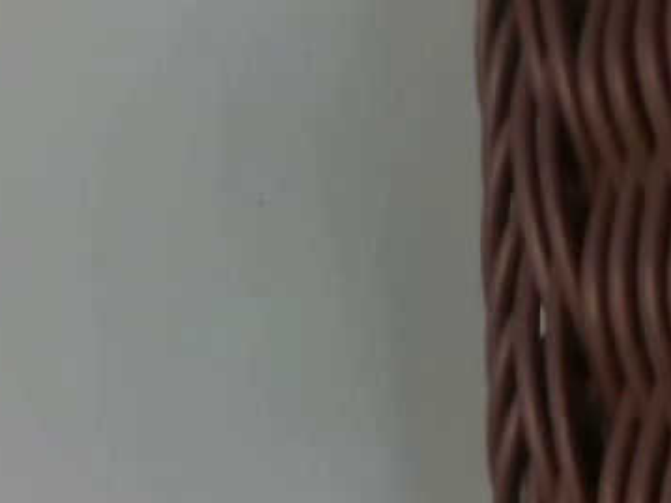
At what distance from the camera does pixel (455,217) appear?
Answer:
Somewhere near 32.7 cm.
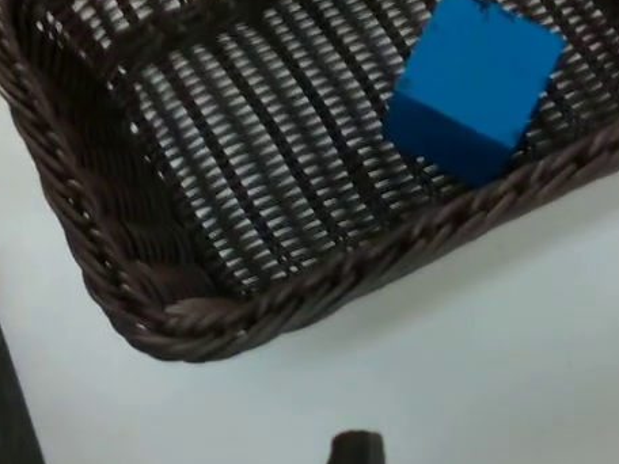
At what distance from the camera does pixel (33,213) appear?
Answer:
Somewhere near 51.8 cm.
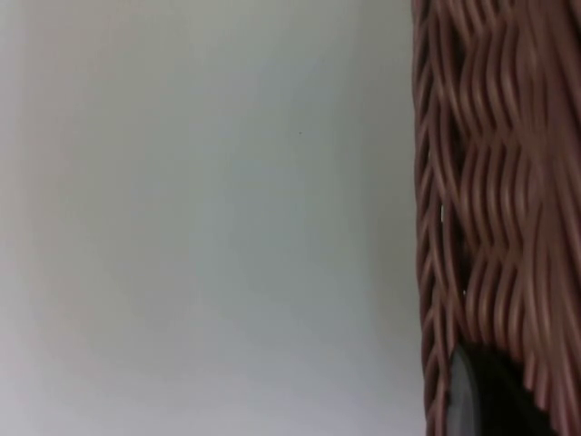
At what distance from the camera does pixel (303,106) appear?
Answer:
Somewhere near 29.5 cm.
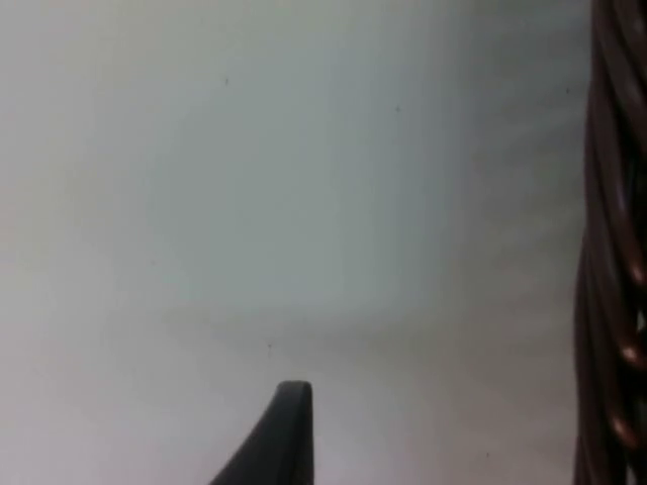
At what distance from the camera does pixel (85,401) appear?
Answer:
Somewhere near 20.1 cm.
